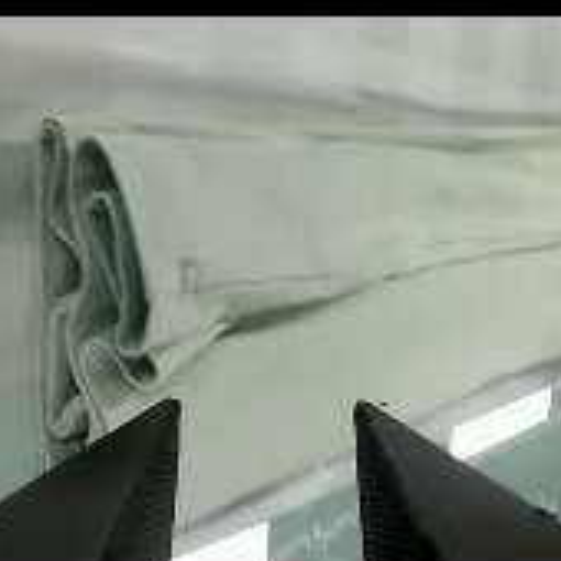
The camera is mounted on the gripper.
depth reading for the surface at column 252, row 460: 30.3 centimeters
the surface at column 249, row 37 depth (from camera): 27.4 centimeters
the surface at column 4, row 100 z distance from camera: 21.0 centimeters
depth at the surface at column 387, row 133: 34.3 centimeters
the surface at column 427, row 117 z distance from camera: 36.4 centimeters
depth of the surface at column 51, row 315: 22.9 centimeters
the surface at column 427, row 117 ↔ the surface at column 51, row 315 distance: 20.8 centimeters
